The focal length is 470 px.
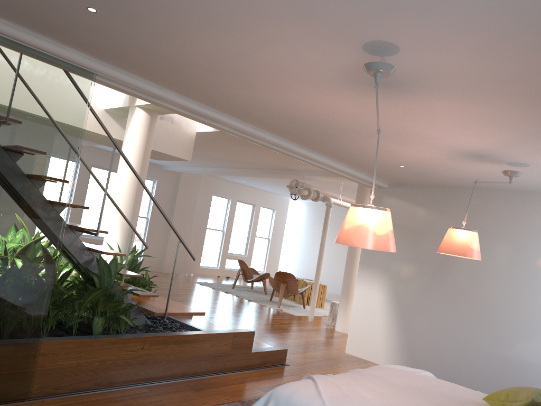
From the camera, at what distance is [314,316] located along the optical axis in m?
9.16

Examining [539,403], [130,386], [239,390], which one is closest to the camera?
[539,403]

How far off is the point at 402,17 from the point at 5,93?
7.83 ft

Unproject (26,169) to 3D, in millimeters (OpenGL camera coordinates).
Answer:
(-1573, 216, -3022)

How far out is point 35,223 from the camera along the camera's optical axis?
3.09 meters

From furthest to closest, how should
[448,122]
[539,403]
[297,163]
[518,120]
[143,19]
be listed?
[297,163] > [448,122] > [518,120] > [539,403] > [143,19]

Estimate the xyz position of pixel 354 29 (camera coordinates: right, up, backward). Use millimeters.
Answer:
(384, 789, -2136)

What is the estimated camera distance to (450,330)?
18.0 feet

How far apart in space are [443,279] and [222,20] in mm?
4474

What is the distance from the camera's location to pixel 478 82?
2488 mm

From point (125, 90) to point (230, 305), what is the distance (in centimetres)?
587

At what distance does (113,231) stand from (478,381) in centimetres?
439

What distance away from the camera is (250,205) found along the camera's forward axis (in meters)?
14.7

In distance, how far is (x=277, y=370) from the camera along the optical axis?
16.2ft

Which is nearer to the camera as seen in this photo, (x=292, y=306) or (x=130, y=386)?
(x=130, y=386)

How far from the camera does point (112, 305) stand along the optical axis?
3.70 metres

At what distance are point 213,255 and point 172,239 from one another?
176 cm

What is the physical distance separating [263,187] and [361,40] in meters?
11.6

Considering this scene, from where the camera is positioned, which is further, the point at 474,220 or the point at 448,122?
the point at 474,220

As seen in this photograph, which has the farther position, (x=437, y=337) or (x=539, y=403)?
(x=437, y=337)

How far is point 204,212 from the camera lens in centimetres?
1326

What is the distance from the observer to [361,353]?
619 cm

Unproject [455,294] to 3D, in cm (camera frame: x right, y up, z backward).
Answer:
(218, -107, -552)
